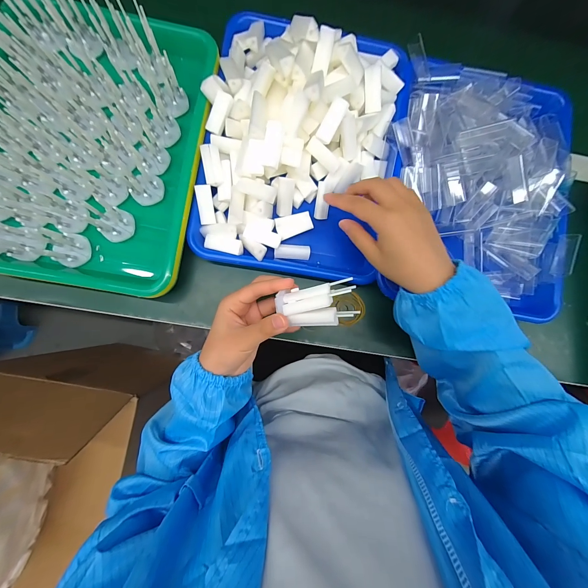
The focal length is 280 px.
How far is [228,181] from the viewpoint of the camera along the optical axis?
0.338m

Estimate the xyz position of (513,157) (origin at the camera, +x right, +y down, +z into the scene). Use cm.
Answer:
(26.2, -16.3, 33.0)

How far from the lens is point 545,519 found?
22.2 cm

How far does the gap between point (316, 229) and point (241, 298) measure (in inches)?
5.90

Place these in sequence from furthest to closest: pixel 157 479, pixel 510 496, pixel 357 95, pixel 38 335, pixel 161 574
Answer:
pixel 38 335
pixel 357 95
pixel 157 479
pixel 510 496
pixel 161 574

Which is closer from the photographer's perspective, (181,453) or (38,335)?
(181,453)

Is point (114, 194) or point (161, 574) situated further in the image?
point (114, 194)

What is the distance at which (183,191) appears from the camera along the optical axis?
32.2 centimetres

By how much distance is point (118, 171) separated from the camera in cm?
32.4

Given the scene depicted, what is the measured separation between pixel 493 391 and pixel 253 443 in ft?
0.840

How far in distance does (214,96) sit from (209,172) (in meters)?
0.089

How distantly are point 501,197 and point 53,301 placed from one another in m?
0.578

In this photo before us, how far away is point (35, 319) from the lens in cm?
97.9

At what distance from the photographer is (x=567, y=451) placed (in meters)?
0.228

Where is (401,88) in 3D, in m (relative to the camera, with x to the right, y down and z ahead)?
(0.141, -0.268, 0.360)

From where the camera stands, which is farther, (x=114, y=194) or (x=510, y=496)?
(x=114, y=194)

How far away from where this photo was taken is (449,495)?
0.229 metres

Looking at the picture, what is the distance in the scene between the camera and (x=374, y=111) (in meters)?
0.345

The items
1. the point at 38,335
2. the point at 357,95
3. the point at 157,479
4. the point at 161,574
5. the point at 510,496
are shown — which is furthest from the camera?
the point at 38,335

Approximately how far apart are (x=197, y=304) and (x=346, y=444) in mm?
248

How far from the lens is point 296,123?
12.23 inches

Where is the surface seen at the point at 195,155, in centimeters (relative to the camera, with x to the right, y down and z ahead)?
(-11.7, -16.5, 32.9)

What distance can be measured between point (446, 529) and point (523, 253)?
13.00 inches
